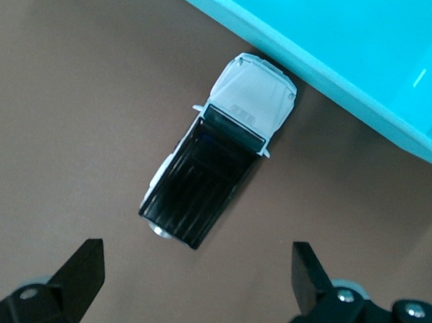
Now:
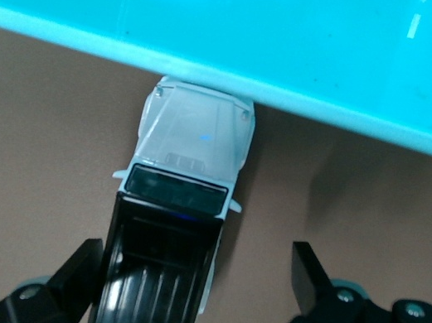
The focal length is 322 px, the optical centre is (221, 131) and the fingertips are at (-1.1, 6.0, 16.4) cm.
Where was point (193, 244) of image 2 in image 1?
[237, 165]
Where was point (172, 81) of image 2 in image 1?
[250, 57]
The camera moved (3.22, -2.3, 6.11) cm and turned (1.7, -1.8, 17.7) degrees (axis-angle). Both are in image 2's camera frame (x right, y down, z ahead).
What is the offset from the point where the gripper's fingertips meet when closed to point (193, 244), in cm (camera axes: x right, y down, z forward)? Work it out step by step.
In image 1: (237, 165)
Lens distortion: small
With the camera's turn undone = (237, 165) rotated by (-1.7, 1.8, -17.7) degrees = (258, 167)
Shift in y = 167 - 244 = -77 px
Pixels from centre = 167 - 131 = 36 px
Depth = (focal length · move down - pixels from centre · move ahead) / shift = (322 · (-2.3) - 36 · 6.11) / (-77) = (-740.6 - 219.96) / (-77) = -960.56 / (-77) = 12.5 cm
Right of the camera = (x - centre x) · depth / focal length = (193 - 221) · 12.5 / 322 = -1.1 cm
Down from the camera = (y - centre y) · depth / focal length = (244 - 131) · 12.5 / 322 = 4.4 cm
Offset = (right, down, depth) - fingertips = (-1.1, 4.4, 12.5) - (-1.1, 6.0, 16.4) = (0.0, -1.6, -3.9) cm
Between the fingers? no
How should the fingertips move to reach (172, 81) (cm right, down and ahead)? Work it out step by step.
In image 1: (250, 57)
Lens distortion: small
With the camera's turn undone = (250, 57) rotated by (-1.7, 1.8, -17.7) degrees = (237, 60)
Shift in x = 237 - 172 = 65 px
Pixels from centre = 237 - 221 = 16 px
Depth = (focal length · move right - pixels from centre · move ahead) / shift = (322 · 3.22 - 16 · 6.11) / 65 = (1036.84 - 97.76) / 65 = 939.08 / 65 = 14.4 cm
Right of the camera = (x - centre x) · depth / focal length = (172 - 221) · 14.4 / 322 = -2.2 cm
Down from the camera = (y - centre y) · depth / focal length = (81 - 131) · 14.4 / 322 = -2.2 cm
Offset = (right, down, depth) - fingertips = (-2.2, -2.2, 14.4) - (-1.1, 6.0, 16.4) = (-1.1, -8.2, -2.0) cm
Between the fingers? no
